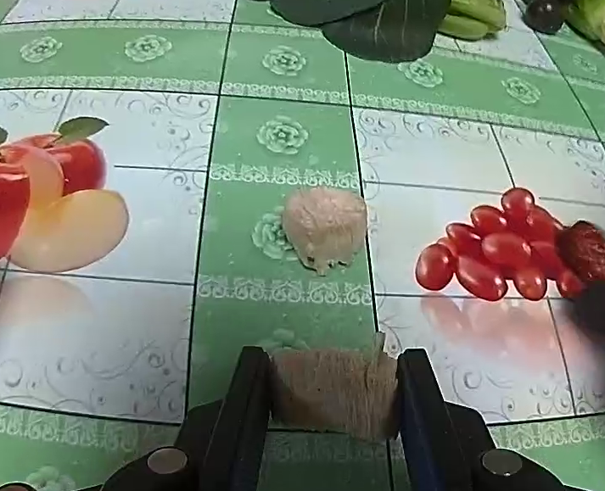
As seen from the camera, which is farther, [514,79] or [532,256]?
[514,79]

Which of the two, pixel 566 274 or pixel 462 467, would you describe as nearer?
pixel 462 467

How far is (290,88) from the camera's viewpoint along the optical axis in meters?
0.230

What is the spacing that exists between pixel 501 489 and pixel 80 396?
11.9 cm

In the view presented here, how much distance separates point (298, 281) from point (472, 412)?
8.7 cm

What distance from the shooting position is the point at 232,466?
8.0cm

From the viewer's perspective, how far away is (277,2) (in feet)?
0.877

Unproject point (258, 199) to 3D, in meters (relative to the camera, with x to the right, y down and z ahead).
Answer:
(-0.016, -0.017, 0.191)

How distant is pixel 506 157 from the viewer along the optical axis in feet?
0.730

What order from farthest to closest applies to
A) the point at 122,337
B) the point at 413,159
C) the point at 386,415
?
1. the point at 413,159
2. the point at 122,337
3. the point at 386,415

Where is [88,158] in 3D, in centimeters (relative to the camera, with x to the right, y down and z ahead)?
(-8.5, -3.4, 19.3)

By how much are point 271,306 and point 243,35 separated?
153mm

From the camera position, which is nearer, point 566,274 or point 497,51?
point 566,274

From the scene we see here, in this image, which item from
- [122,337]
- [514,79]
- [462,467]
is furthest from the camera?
[514,79]

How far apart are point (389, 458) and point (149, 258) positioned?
0.100 meters

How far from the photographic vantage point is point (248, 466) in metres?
0.087

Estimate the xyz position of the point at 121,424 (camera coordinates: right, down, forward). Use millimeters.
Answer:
(-52, 51, 138)

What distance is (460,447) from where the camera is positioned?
0.083 meters

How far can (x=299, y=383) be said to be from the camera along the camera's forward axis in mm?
112

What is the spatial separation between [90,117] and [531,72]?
23.8cm

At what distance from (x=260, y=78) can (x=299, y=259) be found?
0.102 meters

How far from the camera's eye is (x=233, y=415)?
0.094 m

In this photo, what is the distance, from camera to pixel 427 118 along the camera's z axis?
230mm
